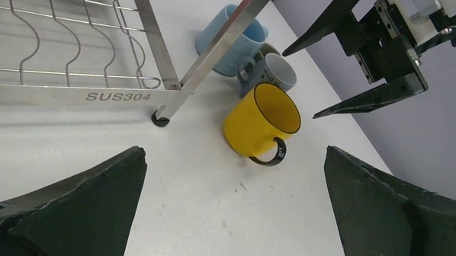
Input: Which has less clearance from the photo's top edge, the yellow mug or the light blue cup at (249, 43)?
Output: the light blue cup
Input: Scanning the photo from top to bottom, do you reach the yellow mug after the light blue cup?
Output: yes
